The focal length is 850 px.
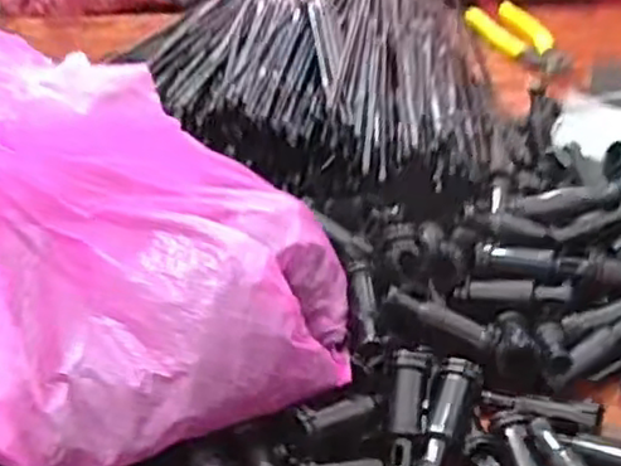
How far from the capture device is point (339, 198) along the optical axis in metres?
0.575

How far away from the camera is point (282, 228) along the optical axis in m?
0.447

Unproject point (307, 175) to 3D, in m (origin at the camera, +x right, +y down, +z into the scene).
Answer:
(0.000, -0.038, 0.588)

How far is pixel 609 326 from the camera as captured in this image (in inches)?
17.70

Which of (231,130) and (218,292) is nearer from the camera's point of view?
(218,292)

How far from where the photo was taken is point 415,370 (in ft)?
1.423

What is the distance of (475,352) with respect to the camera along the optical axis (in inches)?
18.13

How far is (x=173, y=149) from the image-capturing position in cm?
48.9

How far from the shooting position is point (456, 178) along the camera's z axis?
0.569 metres

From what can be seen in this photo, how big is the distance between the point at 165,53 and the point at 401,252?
0.972 feet

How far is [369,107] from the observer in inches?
23.87

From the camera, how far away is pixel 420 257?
0.487 m

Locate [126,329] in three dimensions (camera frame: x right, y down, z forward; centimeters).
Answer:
(-8.7, 4.7, 41.4)

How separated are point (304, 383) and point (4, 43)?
11.61 inches

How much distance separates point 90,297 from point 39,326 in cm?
2.7

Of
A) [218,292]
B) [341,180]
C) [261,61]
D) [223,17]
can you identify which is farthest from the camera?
[223,17]

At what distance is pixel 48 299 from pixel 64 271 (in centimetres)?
1.6

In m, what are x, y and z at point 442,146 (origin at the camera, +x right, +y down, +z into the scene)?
(0.093, -0.059, 0.589)

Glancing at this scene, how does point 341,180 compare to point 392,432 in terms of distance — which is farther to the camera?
point 341,180

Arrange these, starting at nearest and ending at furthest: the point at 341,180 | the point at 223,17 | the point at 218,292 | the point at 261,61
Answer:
the point at 218,292
the point at 341,180
the point at 261,61
the point at 223,17

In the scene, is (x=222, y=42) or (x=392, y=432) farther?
(x=222, y=42)

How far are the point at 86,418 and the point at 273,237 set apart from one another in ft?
0.416

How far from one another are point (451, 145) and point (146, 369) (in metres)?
0.287
